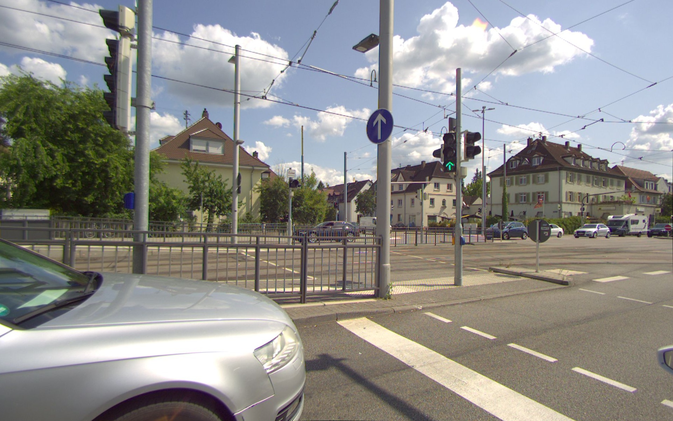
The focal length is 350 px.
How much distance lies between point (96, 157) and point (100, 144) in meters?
1.13

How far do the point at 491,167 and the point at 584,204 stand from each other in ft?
53.0

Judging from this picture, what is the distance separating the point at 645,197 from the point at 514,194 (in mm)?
34730

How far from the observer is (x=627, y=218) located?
44.9 metres

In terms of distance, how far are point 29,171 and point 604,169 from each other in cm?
7838

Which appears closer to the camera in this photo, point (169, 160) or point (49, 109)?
point (49, 109)

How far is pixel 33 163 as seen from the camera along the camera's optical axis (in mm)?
20754

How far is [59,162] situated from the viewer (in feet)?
69.1

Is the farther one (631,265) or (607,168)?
(607,168)

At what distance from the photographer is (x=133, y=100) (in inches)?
161

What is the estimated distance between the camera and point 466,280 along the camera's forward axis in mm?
7541

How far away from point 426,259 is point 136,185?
9485 mm

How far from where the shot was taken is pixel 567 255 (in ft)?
45.0

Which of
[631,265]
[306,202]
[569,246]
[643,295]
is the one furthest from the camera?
[306,202]

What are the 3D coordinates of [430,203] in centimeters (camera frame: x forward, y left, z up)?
(6656, -1771, 180)

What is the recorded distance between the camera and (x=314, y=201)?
123 ft

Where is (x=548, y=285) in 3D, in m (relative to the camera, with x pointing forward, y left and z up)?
(7.37, -4.46, -1.48)

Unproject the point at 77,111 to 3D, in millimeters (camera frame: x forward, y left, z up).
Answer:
(21570, 16333, 6086)

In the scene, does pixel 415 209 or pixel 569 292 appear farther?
pixel 415 209

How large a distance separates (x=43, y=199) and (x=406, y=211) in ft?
189

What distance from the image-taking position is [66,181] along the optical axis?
20.7 metres

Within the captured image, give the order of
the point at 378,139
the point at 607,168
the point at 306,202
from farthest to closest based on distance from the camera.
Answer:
the point at 607,168, the point at 306,202, the point at 378,139

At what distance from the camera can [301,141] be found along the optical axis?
134 ft
